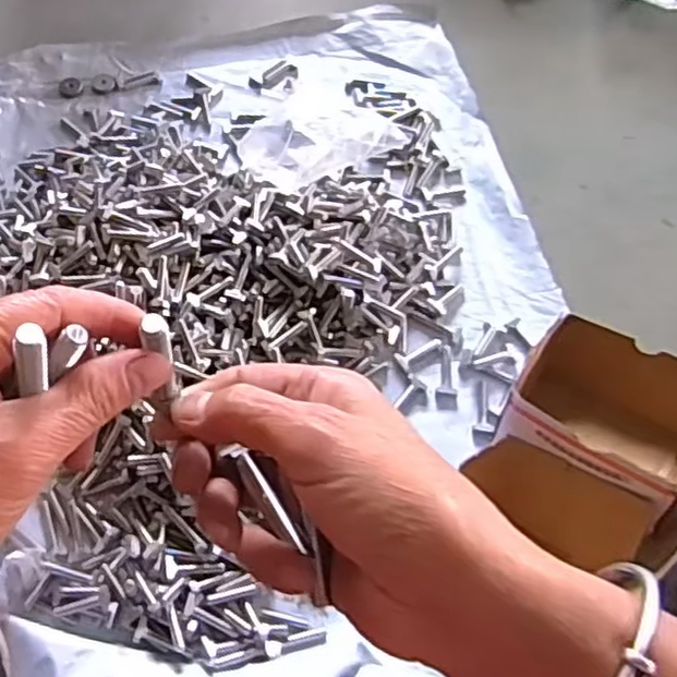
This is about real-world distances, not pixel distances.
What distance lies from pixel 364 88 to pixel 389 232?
240 millimetres

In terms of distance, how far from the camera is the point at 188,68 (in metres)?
0.923

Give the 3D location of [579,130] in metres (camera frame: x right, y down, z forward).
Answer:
(0.300, -0.280, 1.012)

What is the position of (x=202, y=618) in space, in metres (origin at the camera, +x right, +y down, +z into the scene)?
(-0.128, 0.244, 0.670)

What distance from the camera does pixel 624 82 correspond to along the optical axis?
3.475 ft

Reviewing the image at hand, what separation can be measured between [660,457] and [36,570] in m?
0.594

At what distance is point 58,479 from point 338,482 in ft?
1.840

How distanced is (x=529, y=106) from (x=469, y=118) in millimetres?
117

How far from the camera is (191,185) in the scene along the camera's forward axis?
2.564 ft

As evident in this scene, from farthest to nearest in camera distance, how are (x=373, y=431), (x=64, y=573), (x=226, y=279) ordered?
(x=226, y=279)
(x=64, y=573)
(x=373, y=431)

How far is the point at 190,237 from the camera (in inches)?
29.78

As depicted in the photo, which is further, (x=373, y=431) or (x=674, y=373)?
(x=674, y=373)

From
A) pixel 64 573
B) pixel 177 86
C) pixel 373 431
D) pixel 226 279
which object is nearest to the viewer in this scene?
pixel 373 431

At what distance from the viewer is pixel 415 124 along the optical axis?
94.4 cm

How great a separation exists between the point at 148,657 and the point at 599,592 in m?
0.525

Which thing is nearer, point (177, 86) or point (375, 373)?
point (375, 373)

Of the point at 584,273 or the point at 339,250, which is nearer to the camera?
the point at 339,250

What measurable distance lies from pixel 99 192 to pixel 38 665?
0.460 m

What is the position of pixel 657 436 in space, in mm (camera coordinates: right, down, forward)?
(285, 82, 795)

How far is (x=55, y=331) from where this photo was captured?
21.9 centimetres

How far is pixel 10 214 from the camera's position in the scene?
78.9 cm

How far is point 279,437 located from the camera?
0.778ft

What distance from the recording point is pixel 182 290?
2.434 feet
